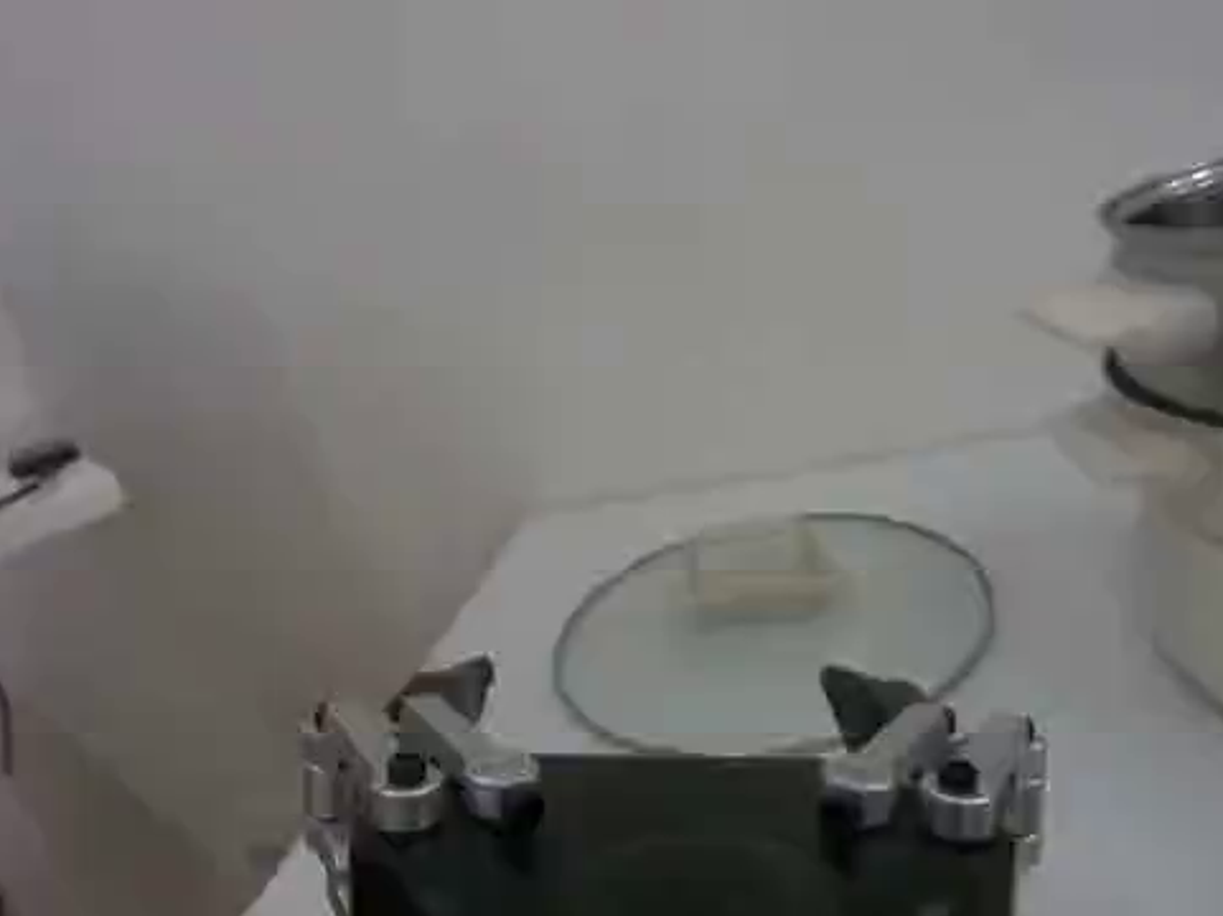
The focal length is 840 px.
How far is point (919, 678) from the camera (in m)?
0.458
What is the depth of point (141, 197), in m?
0.831
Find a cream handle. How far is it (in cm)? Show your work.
Location: (1145, 319)
Edges: (1031, 307), (1213, 332)
Size in the image = sqrt((1213 - 1031)**2 + (332 - 307)**2) = 184 px
True size ~ 7.1 cm
Distance from the camera = focal length * true size / size in the image = 840 * 7.1 / 184 = 32.4 cm
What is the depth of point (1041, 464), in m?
0.654
